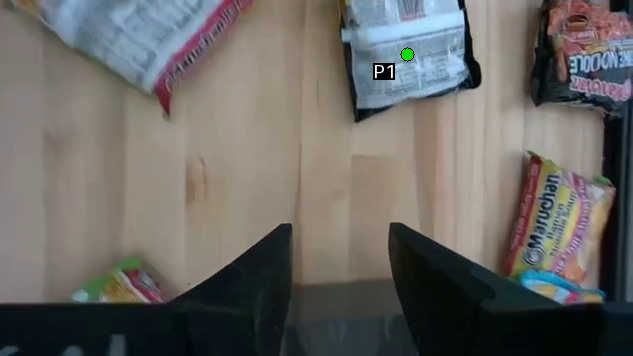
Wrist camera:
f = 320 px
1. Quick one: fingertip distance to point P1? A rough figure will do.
Roughly 21cm
